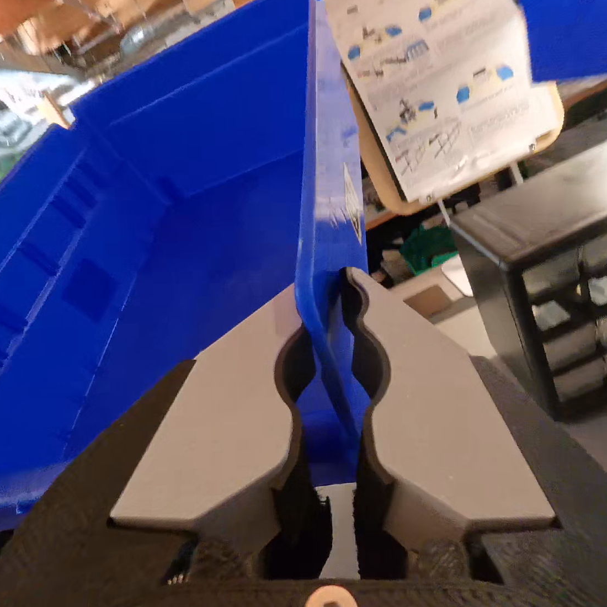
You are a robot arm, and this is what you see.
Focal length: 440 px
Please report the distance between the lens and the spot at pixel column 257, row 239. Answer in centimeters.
30.8
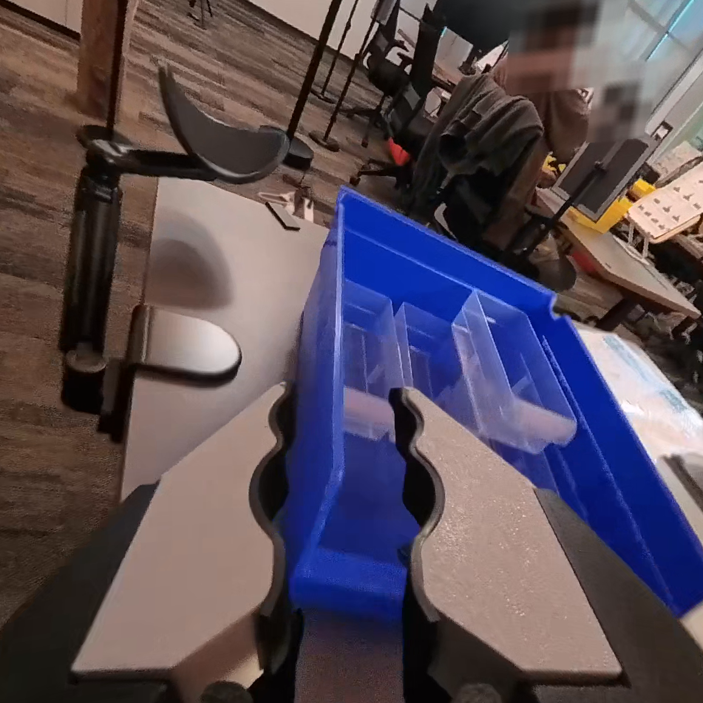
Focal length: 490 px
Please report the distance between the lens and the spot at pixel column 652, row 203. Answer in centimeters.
279.1
